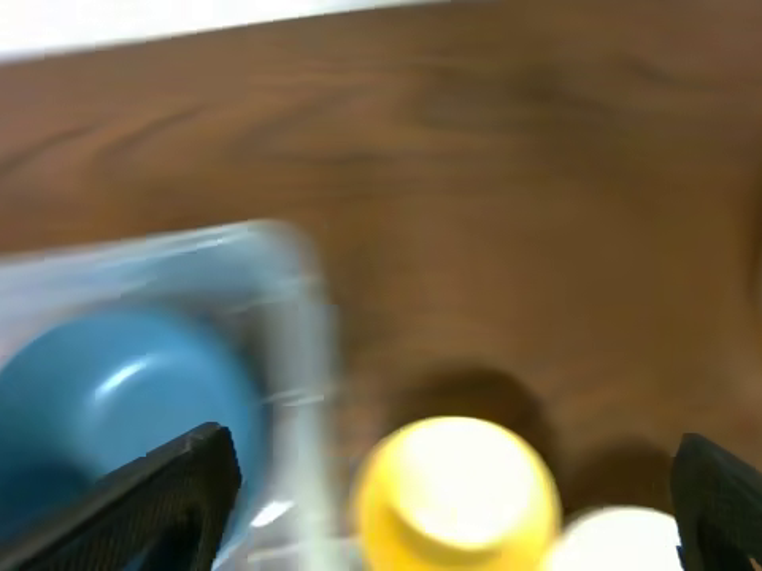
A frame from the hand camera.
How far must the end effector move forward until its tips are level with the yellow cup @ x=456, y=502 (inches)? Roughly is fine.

7

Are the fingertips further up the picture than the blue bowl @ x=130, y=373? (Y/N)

N

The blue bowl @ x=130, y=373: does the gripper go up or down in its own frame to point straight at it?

down

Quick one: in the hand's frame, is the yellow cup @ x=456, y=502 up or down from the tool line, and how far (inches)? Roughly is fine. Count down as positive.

8

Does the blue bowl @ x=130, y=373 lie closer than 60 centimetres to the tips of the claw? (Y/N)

Y

